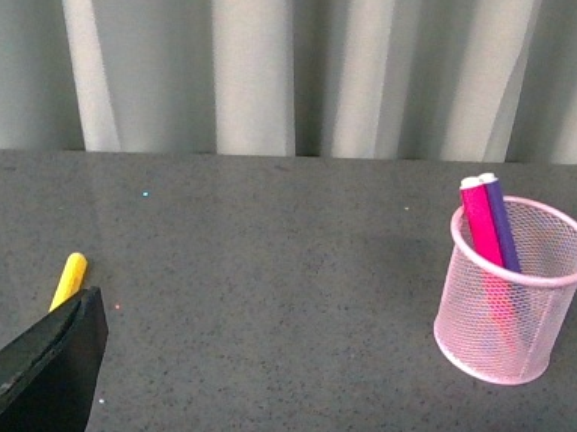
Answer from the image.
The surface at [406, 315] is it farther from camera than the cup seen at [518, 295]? yes
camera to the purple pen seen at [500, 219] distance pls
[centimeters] 38.0
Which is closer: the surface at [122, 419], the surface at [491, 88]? surface at [122, 419]
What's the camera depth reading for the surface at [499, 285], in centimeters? 36.5
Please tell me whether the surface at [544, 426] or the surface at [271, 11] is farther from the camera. surface at [271, 11]
